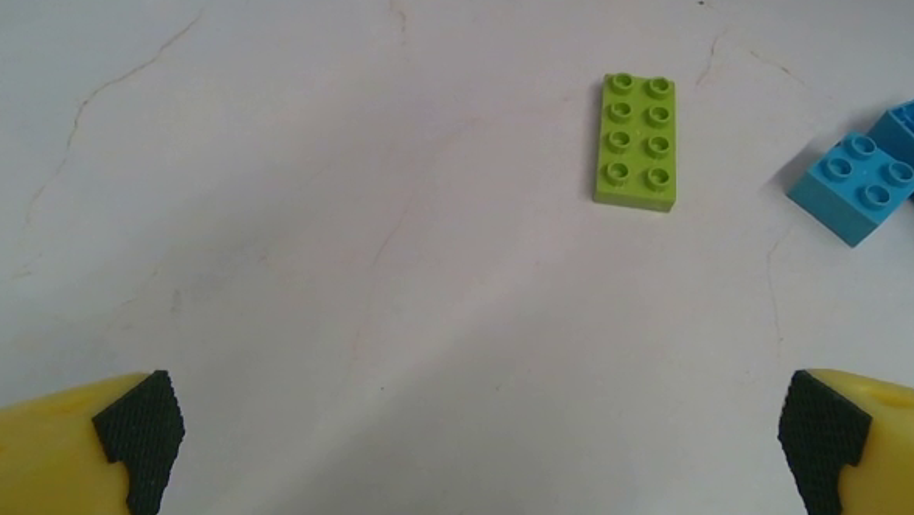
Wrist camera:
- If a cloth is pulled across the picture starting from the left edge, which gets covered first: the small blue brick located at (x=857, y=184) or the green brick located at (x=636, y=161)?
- The green brick
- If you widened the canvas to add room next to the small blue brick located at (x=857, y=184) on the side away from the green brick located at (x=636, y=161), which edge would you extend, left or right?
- Right
